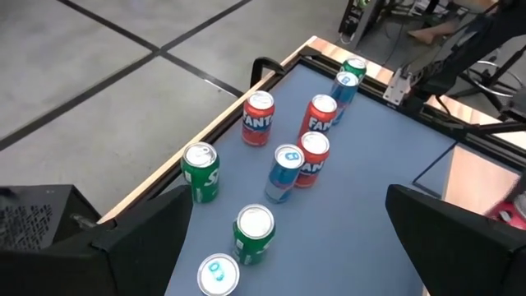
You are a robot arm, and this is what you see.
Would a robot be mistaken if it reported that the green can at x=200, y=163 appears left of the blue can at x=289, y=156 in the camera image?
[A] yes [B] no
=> [B]
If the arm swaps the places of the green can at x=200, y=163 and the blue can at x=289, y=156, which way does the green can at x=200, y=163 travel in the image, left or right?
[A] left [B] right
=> [B]
